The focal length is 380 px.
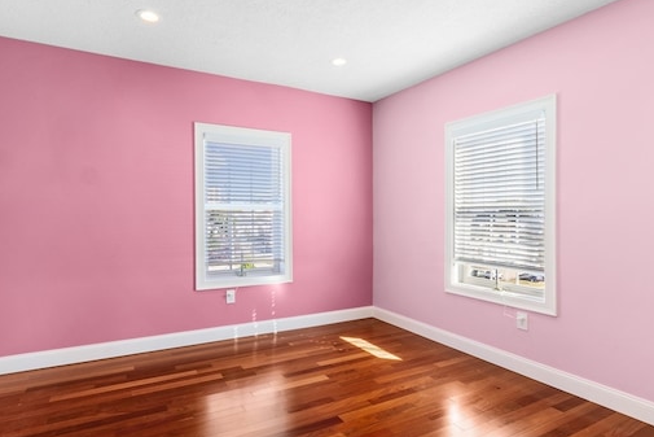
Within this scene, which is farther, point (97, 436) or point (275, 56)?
point (275, 56)

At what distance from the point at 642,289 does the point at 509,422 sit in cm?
119

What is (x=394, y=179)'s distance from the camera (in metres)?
4.53

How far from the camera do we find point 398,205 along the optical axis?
4.48 meters

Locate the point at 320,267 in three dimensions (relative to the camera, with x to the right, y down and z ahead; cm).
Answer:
(-9, 59, 446)

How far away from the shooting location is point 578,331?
278 cm

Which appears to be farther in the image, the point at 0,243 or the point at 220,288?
the point at 220,288

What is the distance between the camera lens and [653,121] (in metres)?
2.46

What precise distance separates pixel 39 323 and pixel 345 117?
12.3ft

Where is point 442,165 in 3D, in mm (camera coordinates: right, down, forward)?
(1146, -521, 3916)

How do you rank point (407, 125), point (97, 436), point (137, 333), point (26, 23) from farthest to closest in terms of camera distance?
point (407, 125)
point (137, 333)
point (26, 23)
point (97, 436)

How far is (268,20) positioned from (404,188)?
2306 mm

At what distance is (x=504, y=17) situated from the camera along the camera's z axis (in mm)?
2861

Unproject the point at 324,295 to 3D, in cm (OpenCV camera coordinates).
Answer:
(-4, 92, 447)

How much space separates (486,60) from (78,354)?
4411mm

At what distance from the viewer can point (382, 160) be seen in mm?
4716

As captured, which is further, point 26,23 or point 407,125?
point 407,125

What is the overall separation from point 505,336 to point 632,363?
883 millimetres

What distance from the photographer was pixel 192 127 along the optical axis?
3.73m

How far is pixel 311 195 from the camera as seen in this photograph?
4.43 meters

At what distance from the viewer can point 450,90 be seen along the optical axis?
384 cm

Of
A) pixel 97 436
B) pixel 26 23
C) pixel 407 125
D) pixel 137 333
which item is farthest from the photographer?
pixel 407 125

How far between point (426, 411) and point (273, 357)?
1.46m
